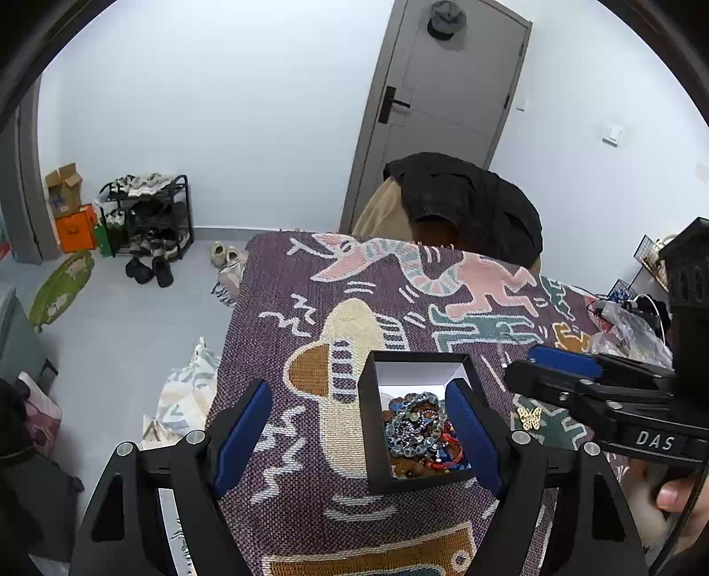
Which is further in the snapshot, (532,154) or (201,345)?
(532,154)

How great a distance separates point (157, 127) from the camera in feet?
3.364

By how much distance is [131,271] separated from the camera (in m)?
1.213

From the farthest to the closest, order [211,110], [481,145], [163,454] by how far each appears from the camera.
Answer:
[481,145], [211,110], [163,454]

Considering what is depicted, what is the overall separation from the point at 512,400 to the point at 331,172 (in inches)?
61.02

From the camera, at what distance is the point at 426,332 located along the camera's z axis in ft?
1.153

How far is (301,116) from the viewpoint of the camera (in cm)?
121.6

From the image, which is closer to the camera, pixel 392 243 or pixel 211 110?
pixel 392 243

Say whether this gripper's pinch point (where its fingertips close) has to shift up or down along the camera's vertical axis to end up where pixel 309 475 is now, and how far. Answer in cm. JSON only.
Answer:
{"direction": "down", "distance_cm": 10.5}

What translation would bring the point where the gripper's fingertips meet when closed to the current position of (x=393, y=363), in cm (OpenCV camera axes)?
(3.4, 1.6, 11.7)

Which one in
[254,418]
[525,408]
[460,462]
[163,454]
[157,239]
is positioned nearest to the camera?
[163,454]

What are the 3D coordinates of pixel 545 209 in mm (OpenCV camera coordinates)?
(959, -503, 1082)

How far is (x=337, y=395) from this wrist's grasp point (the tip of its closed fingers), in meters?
0.140

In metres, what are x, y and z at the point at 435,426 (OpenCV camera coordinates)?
(0.070, 0.105, 0.221)

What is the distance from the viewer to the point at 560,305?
19.73 inches

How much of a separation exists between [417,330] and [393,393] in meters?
0.109

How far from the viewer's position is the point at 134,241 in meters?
1.298

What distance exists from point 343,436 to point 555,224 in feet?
4.483

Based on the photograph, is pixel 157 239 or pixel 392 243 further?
pixel 157 239

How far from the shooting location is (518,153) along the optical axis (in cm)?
121.9

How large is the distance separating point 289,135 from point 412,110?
0.715 m

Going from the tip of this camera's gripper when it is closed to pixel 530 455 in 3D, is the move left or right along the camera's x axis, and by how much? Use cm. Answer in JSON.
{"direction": "right", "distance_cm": 5.3}

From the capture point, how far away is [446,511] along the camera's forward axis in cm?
18.6

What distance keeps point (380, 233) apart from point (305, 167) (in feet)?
3.597

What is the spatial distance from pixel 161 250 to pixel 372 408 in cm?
168.7

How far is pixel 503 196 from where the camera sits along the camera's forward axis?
632 mm

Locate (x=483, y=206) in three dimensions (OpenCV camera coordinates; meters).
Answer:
(0.335, -0.268, 0.632)
